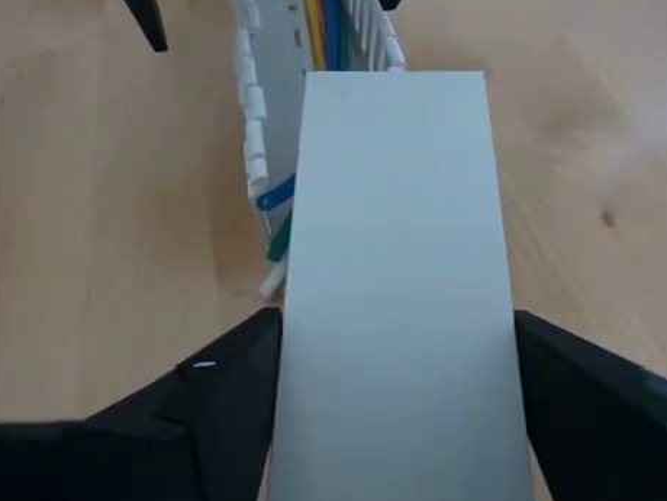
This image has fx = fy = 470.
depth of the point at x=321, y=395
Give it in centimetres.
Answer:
9.4 cm
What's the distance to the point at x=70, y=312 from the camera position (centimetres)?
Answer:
16.3 cm
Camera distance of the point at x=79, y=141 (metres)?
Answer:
0.200 m
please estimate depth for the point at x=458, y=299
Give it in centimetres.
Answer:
10.0 cm
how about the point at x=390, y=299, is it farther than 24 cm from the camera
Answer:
no
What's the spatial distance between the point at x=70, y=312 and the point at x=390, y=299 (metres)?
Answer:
0.120 m
